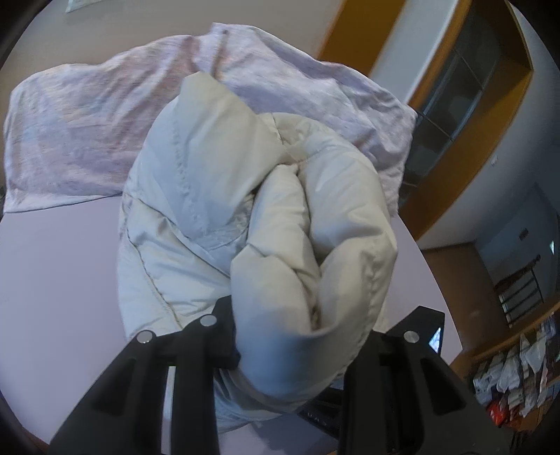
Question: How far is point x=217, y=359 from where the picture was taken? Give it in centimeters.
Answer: 6.5 centimeters

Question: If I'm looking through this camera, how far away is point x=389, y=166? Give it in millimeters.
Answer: 553 millimeters

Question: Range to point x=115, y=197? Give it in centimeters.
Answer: 33.9 centimeters

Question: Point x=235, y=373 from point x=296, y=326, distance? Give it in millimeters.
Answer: 34 millimeters

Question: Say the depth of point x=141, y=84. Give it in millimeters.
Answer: 262 millimeters

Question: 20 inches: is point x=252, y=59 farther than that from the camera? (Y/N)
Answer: N

